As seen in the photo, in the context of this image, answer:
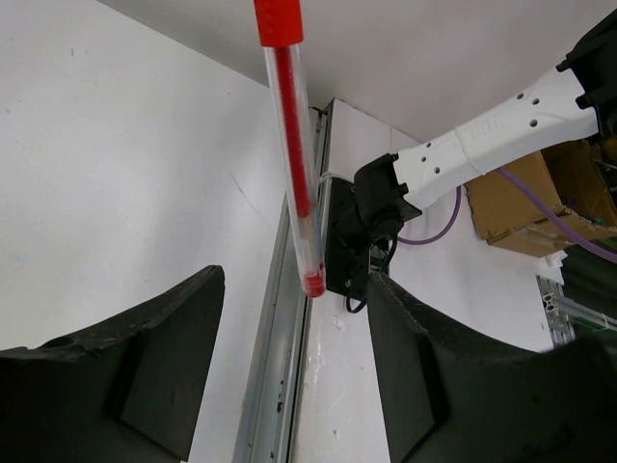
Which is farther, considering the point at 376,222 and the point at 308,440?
the point at 376,222

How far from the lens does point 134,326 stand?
8.6 centimetres

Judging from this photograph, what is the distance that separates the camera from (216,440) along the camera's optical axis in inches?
14.76

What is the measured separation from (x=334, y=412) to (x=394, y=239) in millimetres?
227

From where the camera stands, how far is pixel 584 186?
74.9cm

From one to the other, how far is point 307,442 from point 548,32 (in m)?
0.664

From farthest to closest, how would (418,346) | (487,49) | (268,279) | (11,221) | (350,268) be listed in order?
1. (487,49)
2. (350,268)
3. (268,279)
4. (11,221)
5. (418,346)

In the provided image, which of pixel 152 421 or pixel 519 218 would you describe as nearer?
pixel 152 421

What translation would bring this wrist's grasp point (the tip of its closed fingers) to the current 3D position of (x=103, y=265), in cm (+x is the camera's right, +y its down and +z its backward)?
(-21.2, 1.6, -25.0)

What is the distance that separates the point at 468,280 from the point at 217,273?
61.8 cm

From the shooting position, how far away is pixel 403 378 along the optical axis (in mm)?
88

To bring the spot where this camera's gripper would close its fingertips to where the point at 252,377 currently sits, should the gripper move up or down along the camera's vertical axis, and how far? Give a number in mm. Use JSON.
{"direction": "down", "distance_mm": 142}

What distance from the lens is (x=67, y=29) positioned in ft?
1.686

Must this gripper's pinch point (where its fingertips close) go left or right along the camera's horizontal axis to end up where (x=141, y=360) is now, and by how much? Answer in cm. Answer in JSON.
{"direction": "left", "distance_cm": 2.9}

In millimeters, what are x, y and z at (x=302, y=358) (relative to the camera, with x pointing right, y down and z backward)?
(-8, 150, -461)

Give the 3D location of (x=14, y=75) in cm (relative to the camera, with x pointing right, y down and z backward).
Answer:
(-35.2, -19.1, -44.9)

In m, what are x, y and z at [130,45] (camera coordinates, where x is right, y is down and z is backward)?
(-0.262, -0.279, -0.553)

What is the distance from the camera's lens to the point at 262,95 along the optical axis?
63.9 centimetres

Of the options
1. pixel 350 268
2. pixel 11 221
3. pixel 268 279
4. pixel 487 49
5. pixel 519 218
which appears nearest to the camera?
pixel 11 221

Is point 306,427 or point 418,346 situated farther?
point 306,427

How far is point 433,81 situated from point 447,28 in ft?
0.311

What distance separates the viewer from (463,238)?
2.356 feet

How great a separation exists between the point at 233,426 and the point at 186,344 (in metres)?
0.330

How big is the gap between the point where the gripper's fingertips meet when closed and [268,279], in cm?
34.3

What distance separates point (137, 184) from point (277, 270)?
20.3cm

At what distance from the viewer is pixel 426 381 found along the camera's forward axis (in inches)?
2.78

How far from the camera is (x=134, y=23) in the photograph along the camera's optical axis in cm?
57.4
